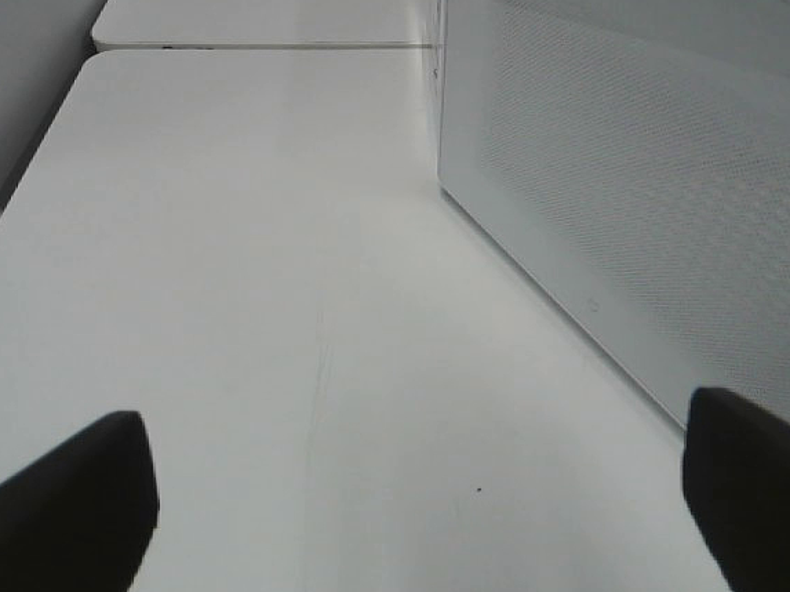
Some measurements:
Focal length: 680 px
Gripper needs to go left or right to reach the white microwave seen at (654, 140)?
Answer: right
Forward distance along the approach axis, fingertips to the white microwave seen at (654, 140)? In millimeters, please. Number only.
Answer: 228
